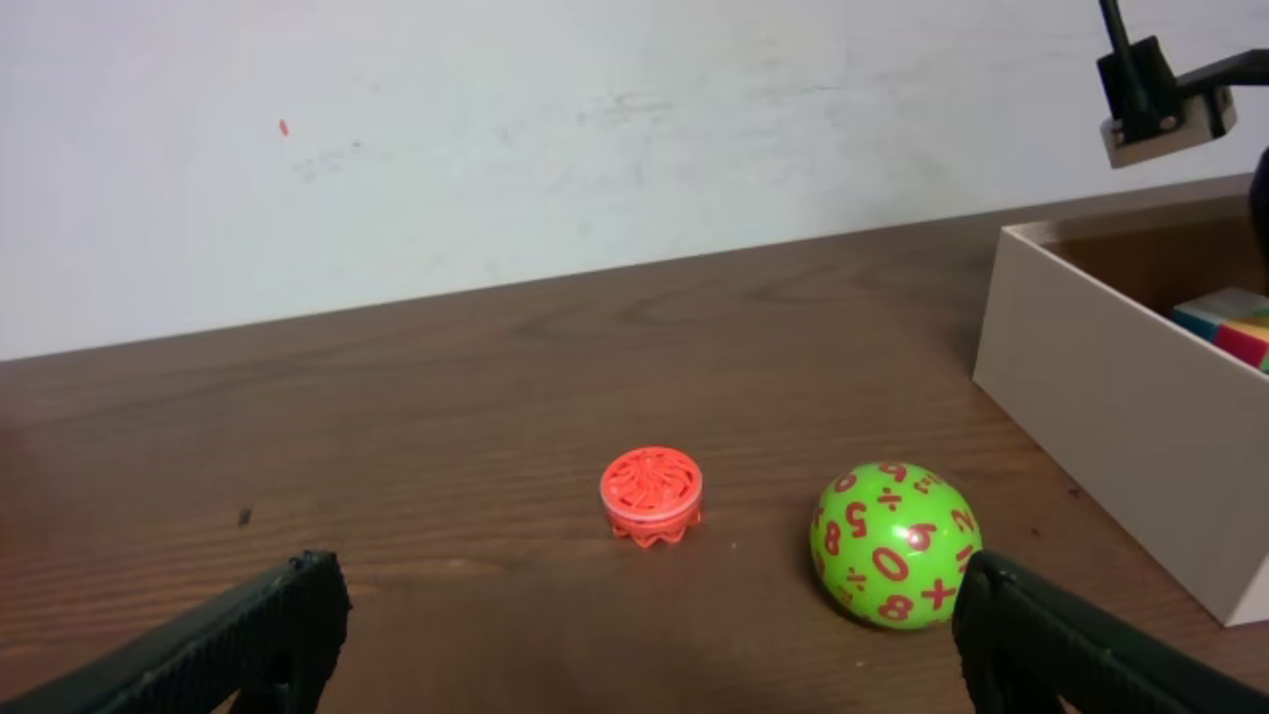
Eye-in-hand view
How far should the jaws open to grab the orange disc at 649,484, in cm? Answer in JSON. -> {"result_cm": 4.9}
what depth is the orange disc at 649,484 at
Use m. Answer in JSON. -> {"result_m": 0.321}
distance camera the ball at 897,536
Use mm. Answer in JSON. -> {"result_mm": 234}
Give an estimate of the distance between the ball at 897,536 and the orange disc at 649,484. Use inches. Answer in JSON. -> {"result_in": 4.9}
